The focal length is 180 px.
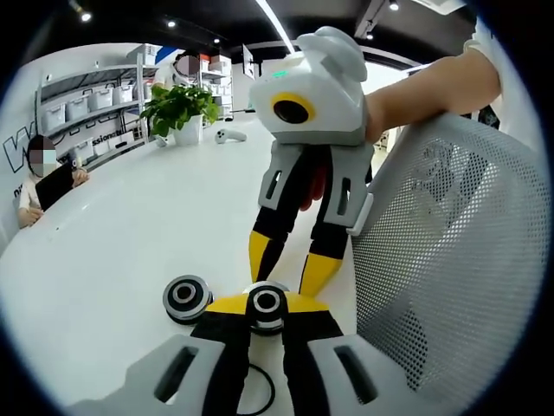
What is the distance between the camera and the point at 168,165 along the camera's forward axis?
474 mm

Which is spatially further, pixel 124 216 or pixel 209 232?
pixel 124 216

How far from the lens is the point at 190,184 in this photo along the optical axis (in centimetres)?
34.3

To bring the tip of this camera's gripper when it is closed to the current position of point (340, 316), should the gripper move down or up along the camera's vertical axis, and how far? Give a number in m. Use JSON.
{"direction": "down", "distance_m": 0.027}

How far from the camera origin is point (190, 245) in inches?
7.67

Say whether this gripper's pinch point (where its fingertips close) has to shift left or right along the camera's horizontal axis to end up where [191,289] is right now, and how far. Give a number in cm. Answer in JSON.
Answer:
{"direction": "left", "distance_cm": 6.8}

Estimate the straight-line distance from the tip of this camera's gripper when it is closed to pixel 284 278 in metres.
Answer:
0.046

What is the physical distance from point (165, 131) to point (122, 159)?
359mm

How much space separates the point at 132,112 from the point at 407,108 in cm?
317.3

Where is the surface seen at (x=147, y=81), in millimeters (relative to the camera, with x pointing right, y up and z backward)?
(-2092, 2161, -1894)

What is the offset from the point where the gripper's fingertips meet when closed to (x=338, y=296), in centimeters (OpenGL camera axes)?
(5.3, -1.6, -2.4)

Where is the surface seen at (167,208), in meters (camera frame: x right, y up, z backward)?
(-0.175, 0.005, -0.266)

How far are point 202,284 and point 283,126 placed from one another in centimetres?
13.5

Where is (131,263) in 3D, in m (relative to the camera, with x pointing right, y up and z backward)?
(-0.170, -0.062, -0.163)

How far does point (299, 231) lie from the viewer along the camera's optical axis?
218 mm

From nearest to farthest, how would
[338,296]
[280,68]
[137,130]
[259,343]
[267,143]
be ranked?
[280,68] → [259,343] → [338,296] → [267,143] → [137,130]

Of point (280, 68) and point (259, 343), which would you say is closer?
point (280, 68)

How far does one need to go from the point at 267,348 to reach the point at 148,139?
2.676 meters

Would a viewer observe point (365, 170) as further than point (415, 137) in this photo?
No

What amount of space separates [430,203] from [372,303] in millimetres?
112

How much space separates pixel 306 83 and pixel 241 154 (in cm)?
45.1

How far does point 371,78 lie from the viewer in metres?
3.804

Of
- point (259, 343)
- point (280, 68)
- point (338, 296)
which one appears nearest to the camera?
point (280, 68)

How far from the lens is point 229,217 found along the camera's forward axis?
243mm

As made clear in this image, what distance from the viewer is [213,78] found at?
342.0cm

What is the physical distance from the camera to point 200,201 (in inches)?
11.11

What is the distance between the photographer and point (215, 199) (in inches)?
11.26
